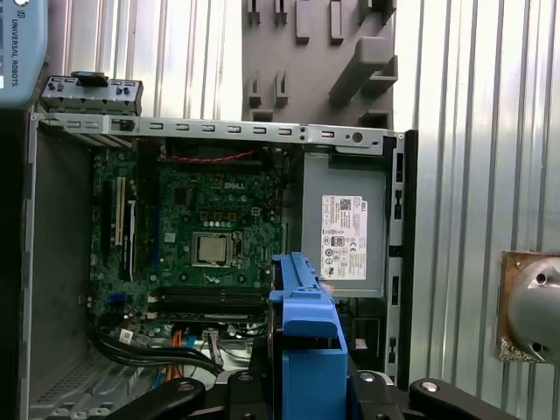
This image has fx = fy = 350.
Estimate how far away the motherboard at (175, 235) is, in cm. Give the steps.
True span ≈ 24.3 cm
Opposite edges: (92, 232), (281, 239)
Span in pixels = sqrt((281 - 92)^2 + (239 - 232)^2) = 189 px
Distance = focal length * true span / span in pixels = 350 * 24.3 / 189 = 45.0 cm
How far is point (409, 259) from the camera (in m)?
0.309
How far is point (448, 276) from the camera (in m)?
0.492
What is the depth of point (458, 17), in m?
0.492
